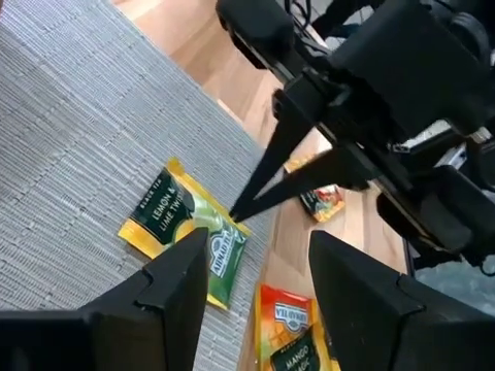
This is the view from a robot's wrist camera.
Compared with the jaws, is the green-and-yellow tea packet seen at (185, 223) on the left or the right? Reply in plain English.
For the green-and-yellow tea packet seen at (185, 223), it's left.
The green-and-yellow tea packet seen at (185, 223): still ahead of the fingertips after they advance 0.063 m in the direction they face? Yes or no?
yes
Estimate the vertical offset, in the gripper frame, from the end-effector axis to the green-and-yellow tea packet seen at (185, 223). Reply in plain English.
For the arm to point straight at the green-and-yellow tea packet seen at (185, 223), its up/down shift in the end effector's frame is 0.032 m down.
